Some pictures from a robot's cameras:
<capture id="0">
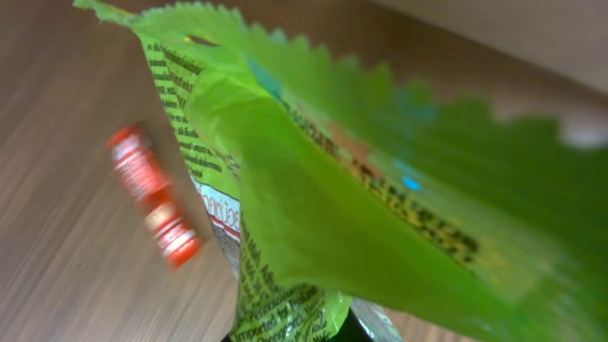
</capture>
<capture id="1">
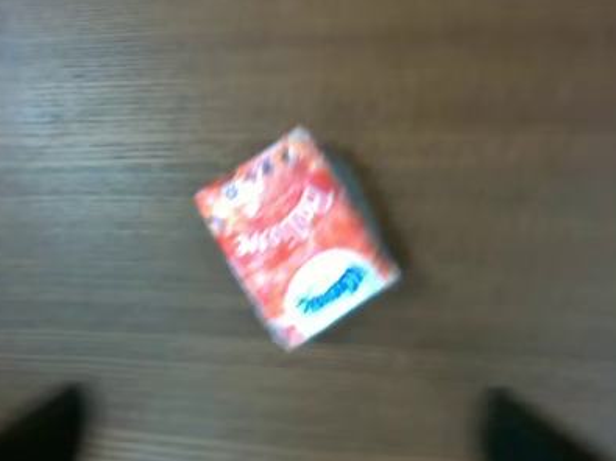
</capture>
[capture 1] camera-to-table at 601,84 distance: 21.8 centimetres
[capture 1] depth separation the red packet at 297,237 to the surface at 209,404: 3.6 centimetres
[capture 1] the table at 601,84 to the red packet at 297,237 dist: 14.5 centimetres
